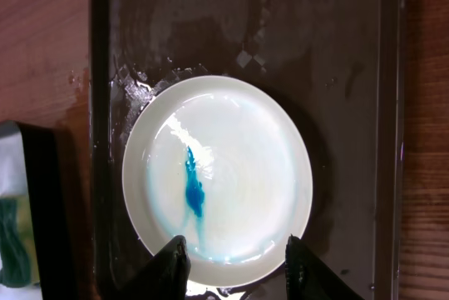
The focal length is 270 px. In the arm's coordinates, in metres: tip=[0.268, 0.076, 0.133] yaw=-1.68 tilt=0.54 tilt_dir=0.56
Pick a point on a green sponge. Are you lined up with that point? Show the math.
Green sponge: at (7, 213)
Spot straight below the gripper: (295, 189)
Offset right in the picture: about -0.362 m
Offset up in the picture: about -0.054 m
Picture right, in the arm's axes = (cos(yaw), sin(yaw)) = (cos(-1.68), sin(-1.68)) = (-0.109, -0.994)
Picture up, in the arm's axes = (-sin(yaw), cos(yaw)) = (0.994, -0.109)
Move = offset right * picture right + offset up * picture up = -0.362 * (-0.109, -0.994) + (-0.054) * (0.994, -0.109) = (-0.014, 0.366) m
Target = tip + move = (0.268, 0.076) + (-0.014, 0.366) = (0.254, 0.442) m
Length of the move = sqrt((-0.014)^2 + 0.366^2) = 0.366 m
Lined up (within 0.02 m)? 0.366 >= 0.02, so no
